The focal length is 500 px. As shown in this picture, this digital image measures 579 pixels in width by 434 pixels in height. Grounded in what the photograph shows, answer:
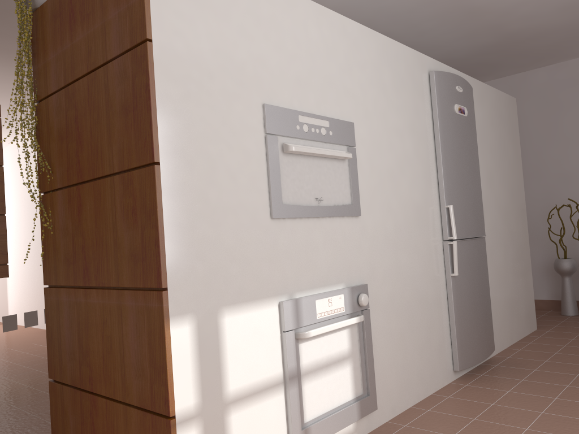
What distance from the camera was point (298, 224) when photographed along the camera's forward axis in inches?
81.9

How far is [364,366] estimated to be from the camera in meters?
2.33

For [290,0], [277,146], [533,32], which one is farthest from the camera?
[533,32]

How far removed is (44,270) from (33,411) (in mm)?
1358

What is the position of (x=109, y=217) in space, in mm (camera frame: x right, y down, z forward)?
(-638, 1, 1783)

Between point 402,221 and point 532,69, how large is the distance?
11.6ft

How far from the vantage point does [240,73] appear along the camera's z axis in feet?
6.24

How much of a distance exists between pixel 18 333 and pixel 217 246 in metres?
5.49

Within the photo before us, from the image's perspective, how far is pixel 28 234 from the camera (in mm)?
6608

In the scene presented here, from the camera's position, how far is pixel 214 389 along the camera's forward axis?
1694 mm

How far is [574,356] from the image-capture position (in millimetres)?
3369

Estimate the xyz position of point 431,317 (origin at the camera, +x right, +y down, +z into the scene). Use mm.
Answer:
(813, 576, 2879)

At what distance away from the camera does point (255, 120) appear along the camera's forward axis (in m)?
1.94

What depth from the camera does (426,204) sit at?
2947mm

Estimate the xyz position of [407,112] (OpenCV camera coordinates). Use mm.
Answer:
(679, -601, 2872)

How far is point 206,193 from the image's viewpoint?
5.70 ft

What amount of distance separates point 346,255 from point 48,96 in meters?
1.47

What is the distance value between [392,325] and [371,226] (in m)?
0.53

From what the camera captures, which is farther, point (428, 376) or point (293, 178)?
point (428, 376)

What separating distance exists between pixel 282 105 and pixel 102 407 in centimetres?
136

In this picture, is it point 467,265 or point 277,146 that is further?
point 467,265

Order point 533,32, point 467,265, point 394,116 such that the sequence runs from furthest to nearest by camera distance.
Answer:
point 533,32 → point 467,265 → point 394,116

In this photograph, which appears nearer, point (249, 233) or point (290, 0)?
point (249, 233)
